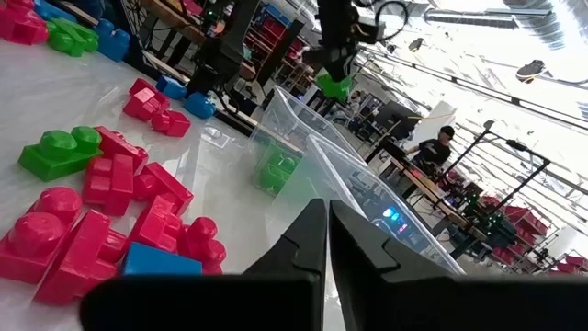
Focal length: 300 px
Query: For my lab report, what is the width of the green brick at pixel (56, 157)?
A: 2.4 cm B: 15.7 cm C: 8.4 cm D: 4.5 cm
Result: D
Query: Which is nearer in depth, the red studded block at pixel (31, 243) or the blue block at pixel (113, 38)?
A: the red studded block B: the blue block
Result: A
